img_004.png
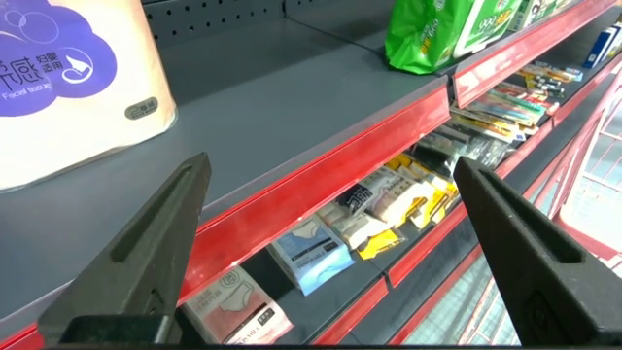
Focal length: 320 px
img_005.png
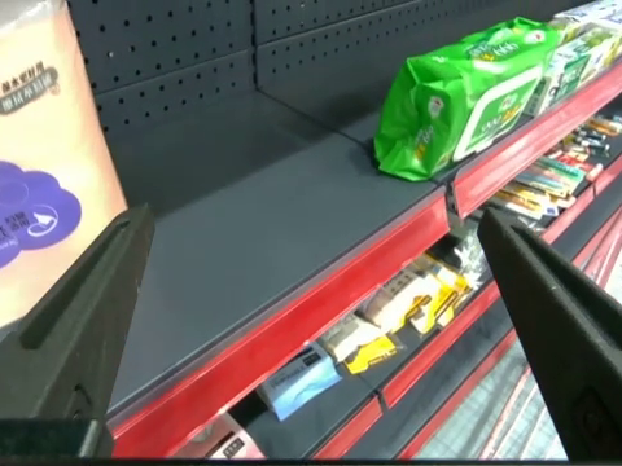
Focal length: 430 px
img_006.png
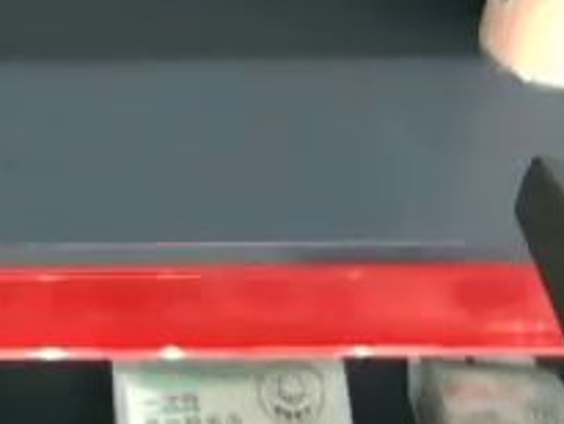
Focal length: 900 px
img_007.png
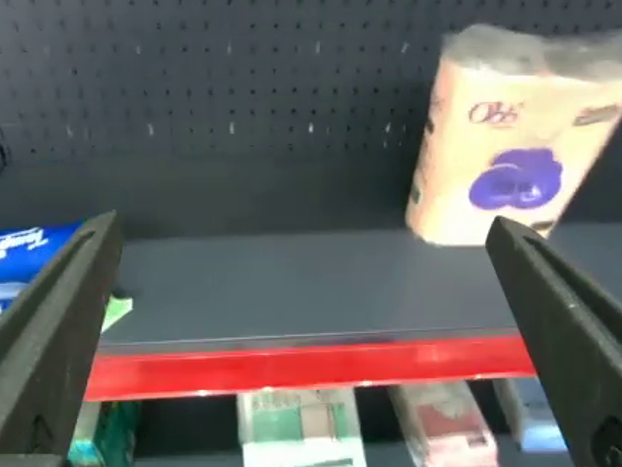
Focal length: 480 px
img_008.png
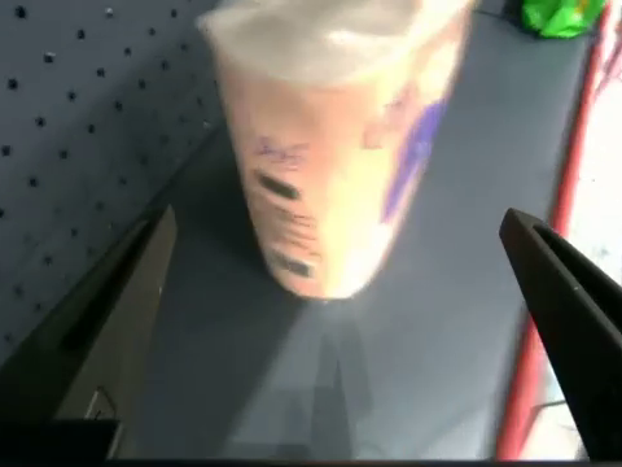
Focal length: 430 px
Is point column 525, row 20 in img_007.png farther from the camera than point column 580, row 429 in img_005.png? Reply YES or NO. YES
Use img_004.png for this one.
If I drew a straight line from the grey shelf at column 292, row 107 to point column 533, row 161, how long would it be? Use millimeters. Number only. 1310
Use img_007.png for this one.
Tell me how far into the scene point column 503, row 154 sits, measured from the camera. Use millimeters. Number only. 431
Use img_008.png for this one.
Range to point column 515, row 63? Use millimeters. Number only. 417
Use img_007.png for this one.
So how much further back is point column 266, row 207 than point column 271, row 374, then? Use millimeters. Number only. 146
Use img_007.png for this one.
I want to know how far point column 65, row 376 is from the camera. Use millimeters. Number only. 86
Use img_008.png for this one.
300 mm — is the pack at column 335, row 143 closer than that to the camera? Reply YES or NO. YES
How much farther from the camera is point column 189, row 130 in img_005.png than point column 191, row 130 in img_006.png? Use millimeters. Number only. 73
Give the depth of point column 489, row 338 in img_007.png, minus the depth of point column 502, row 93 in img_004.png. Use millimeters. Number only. -686
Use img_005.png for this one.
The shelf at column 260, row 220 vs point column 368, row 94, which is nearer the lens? shelf at column 260, row 220
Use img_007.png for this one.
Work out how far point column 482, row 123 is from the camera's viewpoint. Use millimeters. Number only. 413
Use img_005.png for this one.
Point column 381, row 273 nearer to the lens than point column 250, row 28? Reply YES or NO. YES
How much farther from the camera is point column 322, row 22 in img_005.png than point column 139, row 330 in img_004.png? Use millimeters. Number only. 558
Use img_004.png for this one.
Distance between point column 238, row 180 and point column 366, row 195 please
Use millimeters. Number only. 474
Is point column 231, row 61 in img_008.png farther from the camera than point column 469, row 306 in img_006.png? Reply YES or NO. NO
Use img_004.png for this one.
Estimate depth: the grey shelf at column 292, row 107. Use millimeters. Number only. 307
